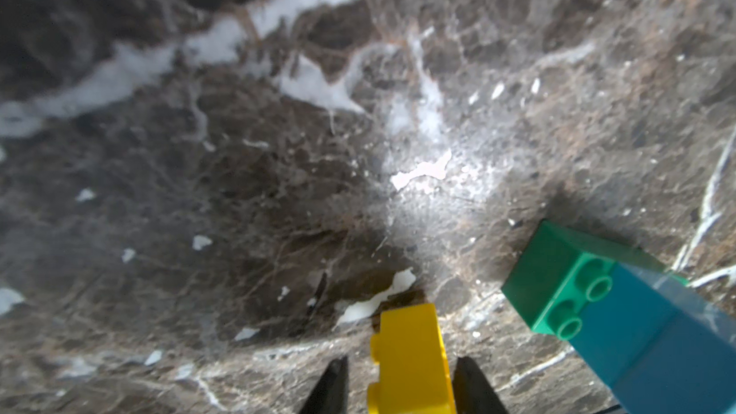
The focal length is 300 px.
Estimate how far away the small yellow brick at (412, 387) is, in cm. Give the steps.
True size ≈ 2.4 cm
Edge pixels: (367, 394), (451, 381)
Apparent size = √((451 − 367)² + (394 − 381)²) = 85 px
Depth = focal length × true size / apparent size = 300 × 2.4 / 85 = 8.5 cm
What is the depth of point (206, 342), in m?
0.092
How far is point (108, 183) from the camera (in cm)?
6.6
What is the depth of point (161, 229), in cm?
7.4
